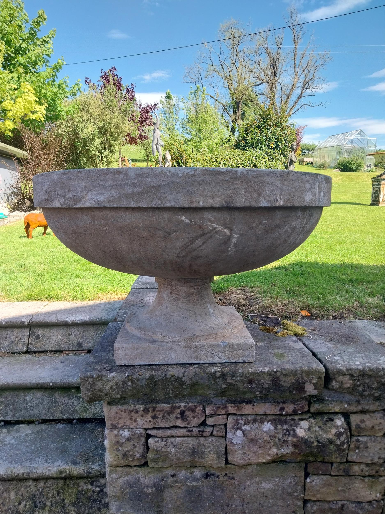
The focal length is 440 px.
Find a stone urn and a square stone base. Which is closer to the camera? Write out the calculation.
Stone urn: at (181, 243), depth ~ 124.0 cm
Square stone base: at (182, 350), depth ~ 139.8 cm
Compare the depths: 124.0 < 139.8
Closer to the camera: stone urn
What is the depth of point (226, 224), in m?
1.209
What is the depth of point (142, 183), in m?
1.165
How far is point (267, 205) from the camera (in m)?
1.201
